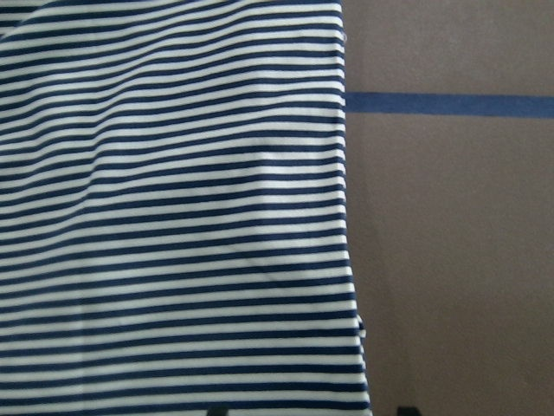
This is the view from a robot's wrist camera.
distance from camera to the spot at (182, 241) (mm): 176
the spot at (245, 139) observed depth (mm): 179
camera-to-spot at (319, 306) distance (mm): 159
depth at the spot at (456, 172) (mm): 176
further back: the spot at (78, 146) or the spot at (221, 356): spot at (78, 146)
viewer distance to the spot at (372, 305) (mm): 170
